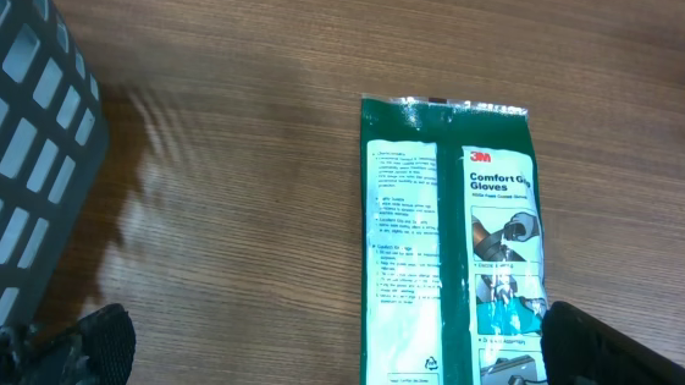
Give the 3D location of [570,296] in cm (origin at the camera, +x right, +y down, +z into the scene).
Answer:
(16.4, 7.5, 28.5)

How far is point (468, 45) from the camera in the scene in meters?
0.347

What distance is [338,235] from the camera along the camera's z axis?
280 millimetres

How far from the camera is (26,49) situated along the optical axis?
0.167 m

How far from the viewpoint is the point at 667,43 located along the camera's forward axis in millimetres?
375

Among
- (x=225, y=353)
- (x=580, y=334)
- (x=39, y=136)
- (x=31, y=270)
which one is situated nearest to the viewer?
(x=580, y=334)

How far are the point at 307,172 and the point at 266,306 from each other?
0.318 ft

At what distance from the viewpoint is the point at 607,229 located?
1.003ft

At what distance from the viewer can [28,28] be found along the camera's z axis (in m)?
0.166

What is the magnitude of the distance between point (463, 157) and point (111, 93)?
0.267 meters

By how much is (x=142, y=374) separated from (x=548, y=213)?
30.2 cm

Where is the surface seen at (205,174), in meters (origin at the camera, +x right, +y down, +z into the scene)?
(-0.098, -0.013, 0.283)

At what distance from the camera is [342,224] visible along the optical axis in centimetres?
28.3

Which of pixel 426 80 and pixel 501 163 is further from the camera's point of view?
pixel 426 80

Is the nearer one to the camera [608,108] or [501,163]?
[501,163]

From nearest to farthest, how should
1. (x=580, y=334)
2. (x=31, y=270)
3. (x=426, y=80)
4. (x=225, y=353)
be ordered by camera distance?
(x=580, y=334) → (x=31, y=270) → (x=225, y=353) → (x=426, y=80)

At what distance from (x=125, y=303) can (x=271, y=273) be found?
0.094 metres

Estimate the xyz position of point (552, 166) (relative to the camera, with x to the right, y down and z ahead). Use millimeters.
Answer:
(169, -21, 317)

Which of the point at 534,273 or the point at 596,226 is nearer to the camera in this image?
the point at 534,273

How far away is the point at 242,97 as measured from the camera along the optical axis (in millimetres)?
305

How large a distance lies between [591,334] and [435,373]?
194 millimetres

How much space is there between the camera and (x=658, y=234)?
0.309 meters

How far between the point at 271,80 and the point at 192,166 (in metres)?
0.092
